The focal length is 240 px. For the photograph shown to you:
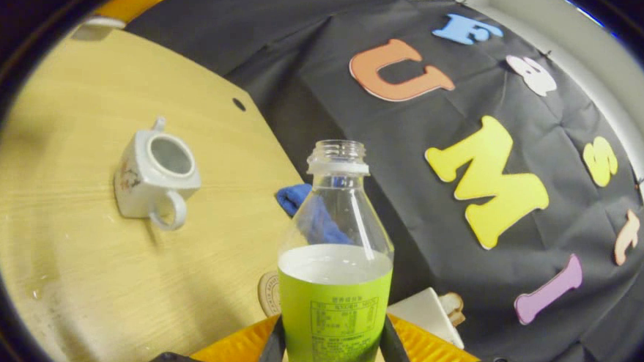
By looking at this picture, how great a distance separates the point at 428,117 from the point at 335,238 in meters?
0.70

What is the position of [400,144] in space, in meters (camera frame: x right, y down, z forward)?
(0.227, -0.127, 0.661)

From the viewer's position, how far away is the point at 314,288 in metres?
0.09

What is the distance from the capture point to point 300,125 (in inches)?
29.46

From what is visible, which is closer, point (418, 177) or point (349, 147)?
point (349, 147)

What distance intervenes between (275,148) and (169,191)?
0.56 metres

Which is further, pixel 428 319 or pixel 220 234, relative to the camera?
pixel 428 319

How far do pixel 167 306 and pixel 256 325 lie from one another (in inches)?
3.78

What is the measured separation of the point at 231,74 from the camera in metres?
0.85

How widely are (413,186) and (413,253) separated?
0.21 metres

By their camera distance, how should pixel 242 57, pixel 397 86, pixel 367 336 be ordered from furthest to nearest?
1. pixel 242 57
2. pixel 397 86
3. pixel 367 336

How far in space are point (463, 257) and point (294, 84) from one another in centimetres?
84.2

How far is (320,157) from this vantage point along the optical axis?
4.52 inches

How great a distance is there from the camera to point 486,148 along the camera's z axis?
1.958 ft

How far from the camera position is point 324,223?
0.346ft

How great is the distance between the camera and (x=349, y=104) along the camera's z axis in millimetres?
723

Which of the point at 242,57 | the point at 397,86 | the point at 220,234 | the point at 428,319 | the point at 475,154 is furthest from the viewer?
the point at 242,57

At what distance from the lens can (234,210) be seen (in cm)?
33.4

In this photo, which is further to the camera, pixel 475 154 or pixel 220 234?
pixel 475 154

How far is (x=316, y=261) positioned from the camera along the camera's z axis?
0.318ft

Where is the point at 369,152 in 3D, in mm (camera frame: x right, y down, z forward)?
(137, -96, 676)

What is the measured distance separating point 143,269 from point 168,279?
0.03 meters

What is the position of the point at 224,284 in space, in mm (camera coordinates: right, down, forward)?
(-105, 118, 209)
